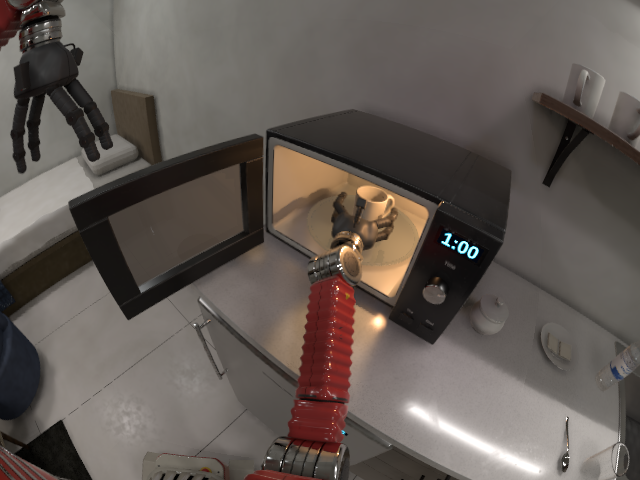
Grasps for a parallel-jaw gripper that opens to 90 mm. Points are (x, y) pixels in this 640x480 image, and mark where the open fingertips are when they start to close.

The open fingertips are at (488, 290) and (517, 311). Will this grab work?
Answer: No

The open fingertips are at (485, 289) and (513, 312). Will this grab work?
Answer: No

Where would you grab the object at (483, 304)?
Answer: [[478, 297], [507, 322]]

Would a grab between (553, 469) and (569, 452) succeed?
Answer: Yes

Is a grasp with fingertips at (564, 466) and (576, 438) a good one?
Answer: No

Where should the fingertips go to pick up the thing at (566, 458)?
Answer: [[555, 477], [568, 448]]

